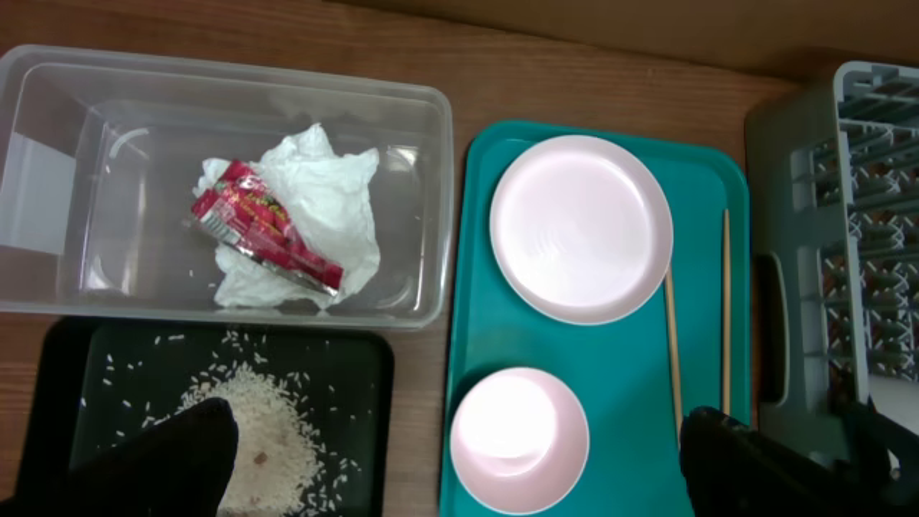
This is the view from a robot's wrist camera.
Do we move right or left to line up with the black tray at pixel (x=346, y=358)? left
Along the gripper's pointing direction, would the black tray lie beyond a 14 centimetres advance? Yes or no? Yes.
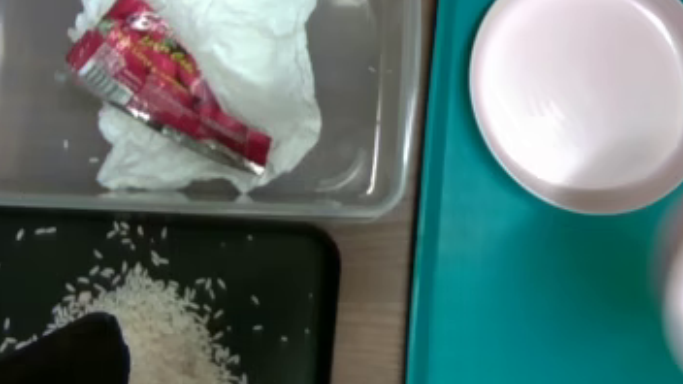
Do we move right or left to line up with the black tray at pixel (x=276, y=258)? left
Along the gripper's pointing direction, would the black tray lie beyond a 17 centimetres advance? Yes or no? Yes.
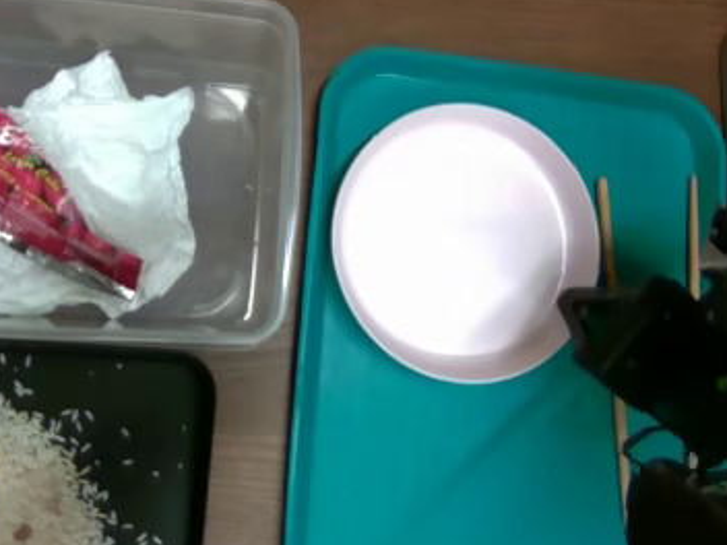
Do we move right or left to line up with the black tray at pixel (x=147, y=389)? left
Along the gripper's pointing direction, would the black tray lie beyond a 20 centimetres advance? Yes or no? Yes.
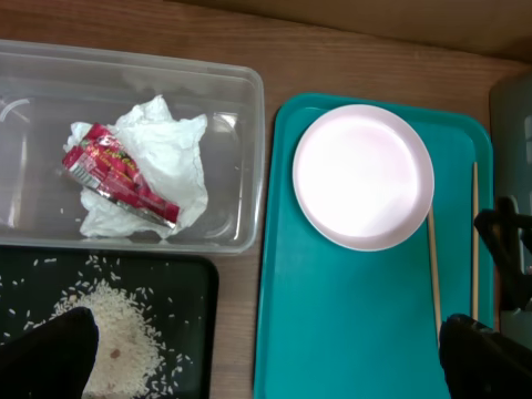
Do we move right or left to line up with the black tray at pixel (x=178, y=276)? left
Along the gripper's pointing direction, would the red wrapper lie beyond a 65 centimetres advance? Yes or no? No.
